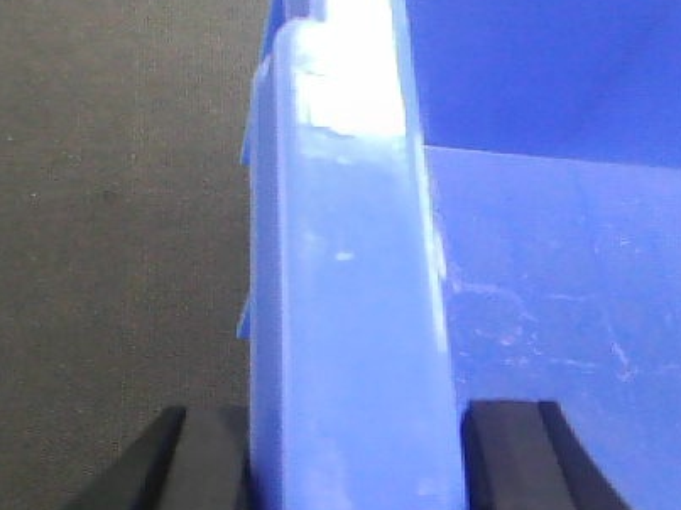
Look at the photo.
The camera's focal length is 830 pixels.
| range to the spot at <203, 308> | 19.3 in. |
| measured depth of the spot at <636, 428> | 11.5 in. |
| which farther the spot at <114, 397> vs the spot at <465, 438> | The spot at <114, 397>. |
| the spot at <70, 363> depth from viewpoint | 18.0 in. |
